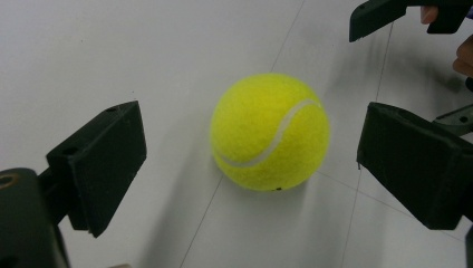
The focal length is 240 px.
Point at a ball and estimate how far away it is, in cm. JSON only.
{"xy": [270, 131], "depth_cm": 10.8}
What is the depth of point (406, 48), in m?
0.245
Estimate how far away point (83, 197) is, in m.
0.062
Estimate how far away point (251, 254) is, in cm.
14.4
